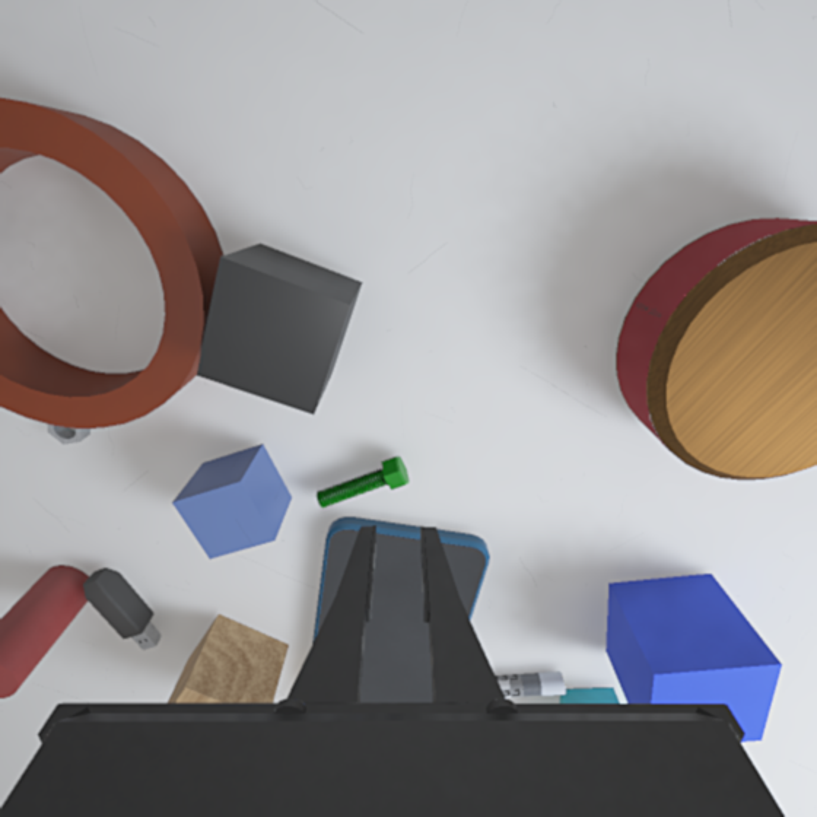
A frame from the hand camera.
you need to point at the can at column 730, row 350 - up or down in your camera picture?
Up.
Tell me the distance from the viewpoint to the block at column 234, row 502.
7.0 in.
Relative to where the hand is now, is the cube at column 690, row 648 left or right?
Right.
